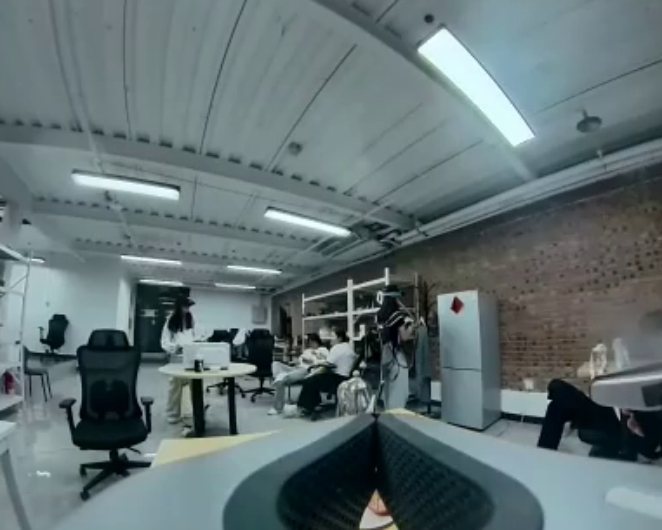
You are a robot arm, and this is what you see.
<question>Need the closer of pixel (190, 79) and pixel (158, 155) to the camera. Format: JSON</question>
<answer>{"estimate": "pixel (190, 79)"}</answer>
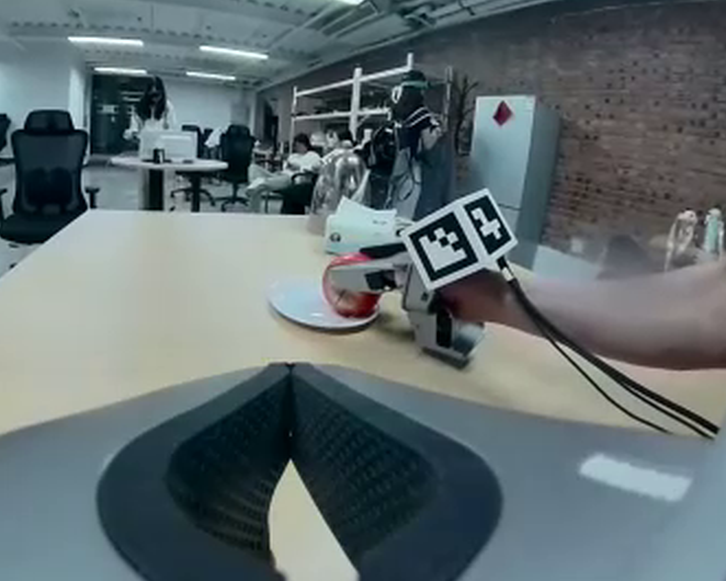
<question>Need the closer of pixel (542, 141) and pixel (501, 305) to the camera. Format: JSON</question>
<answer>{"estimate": "pixel (501, 305)"}</answer>
